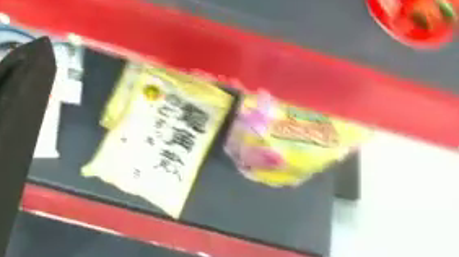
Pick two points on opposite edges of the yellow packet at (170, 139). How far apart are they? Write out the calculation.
Real size ≈ 14.1 cm
Endpoints: (111, 112), (205, 156)
Size in pixels = √((205 - 111)² + (156 - 112)²) = 104 px
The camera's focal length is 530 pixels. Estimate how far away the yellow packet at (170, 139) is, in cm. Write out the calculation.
Depth = focal length · real size / size in pixels = 530 · 14.1 / 104 = 71.9 cm
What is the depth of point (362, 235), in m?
1.29
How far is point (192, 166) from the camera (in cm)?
70.8
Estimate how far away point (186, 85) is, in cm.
75.9
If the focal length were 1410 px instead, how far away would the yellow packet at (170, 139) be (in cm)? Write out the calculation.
Depth = focal length · real size / size in pixels = 1410 · 14.1 / 104 = 191.2 cm
